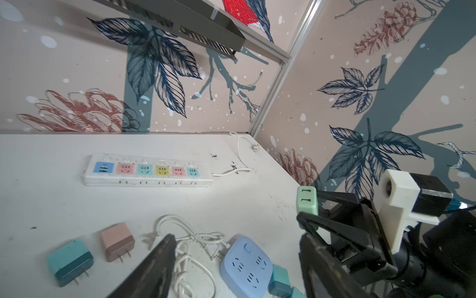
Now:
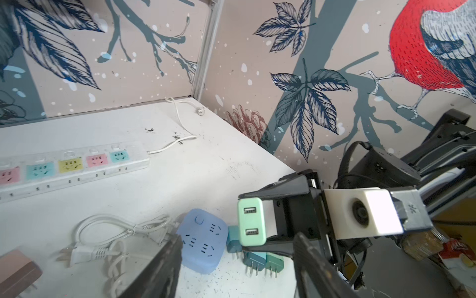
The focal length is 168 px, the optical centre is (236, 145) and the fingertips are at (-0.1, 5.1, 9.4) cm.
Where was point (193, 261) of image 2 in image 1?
[240, 286]
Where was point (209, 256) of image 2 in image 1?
[254, 287]
